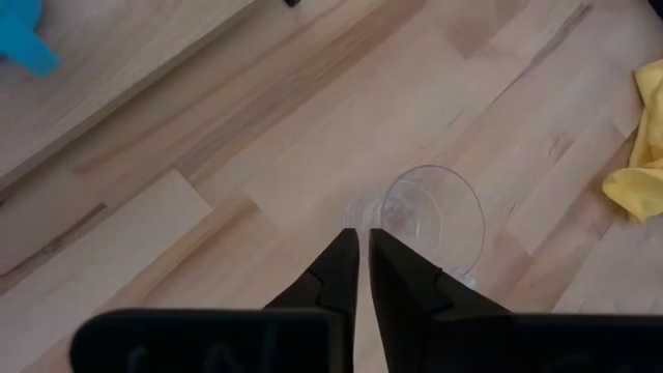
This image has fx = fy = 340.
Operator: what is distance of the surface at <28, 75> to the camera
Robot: About 19.0 cm
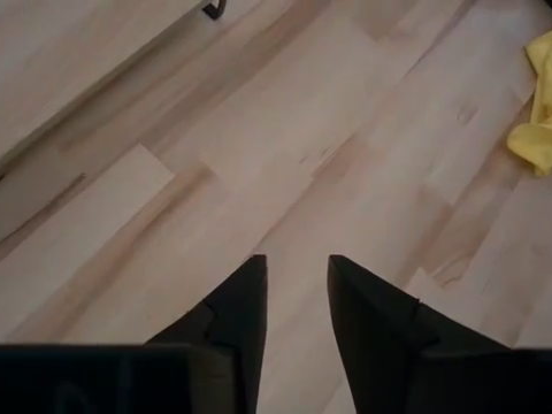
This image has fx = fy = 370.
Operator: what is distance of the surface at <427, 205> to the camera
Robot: About 40.1 cm
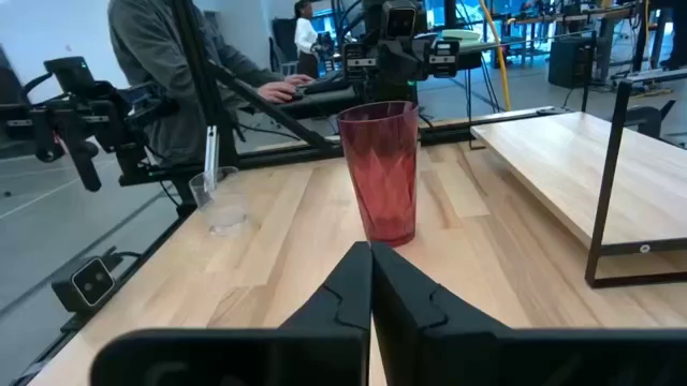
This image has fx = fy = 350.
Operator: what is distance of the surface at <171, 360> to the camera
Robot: About 3.6 cm
